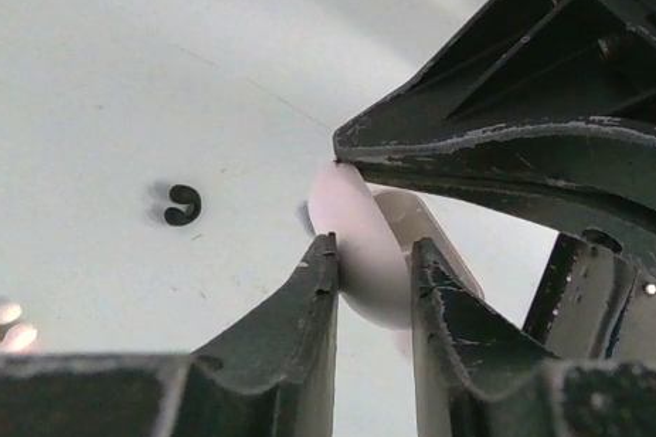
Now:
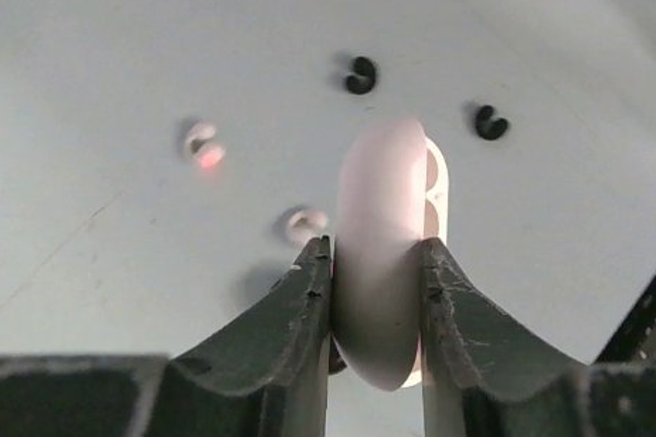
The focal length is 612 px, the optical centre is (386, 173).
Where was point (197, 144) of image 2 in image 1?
[2, 329]
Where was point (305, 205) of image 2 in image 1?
hidden
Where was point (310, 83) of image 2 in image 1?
[125, 223]
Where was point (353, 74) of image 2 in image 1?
[172, 205]
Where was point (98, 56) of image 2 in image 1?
out of view
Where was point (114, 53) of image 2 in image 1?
out of view
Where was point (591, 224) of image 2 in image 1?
hidden
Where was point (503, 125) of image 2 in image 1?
hidden
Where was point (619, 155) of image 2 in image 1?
[466, 218]
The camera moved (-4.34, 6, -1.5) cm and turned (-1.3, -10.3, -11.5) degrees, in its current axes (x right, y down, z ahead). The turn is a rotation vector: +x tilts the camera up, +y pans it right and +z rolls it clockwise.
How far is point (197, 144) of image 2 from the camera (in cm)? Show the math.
Match in image 1: (2, 329)
Lens distortion: small
Corrected for the turn = (2, 329) rotated by (1.3, 10.3, 11.5) degrees = (123, 239)
Shift in y = 239 - 144 = 95 px
Pixels from centre = 239 - 173 = 66 px
Depth = (focal length × move down - pixels from centre × move ahead) / shift = (612 × 6 - 66 × (-1.5)) / 95 = (3672 - (-99)) / 95 = 3771 / 95 = 39.7 cm
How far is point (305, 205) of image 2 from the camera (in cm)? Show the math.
Match in image 1: hidden, so can't triangulate
Depth by eye ≈ 40.4 cm
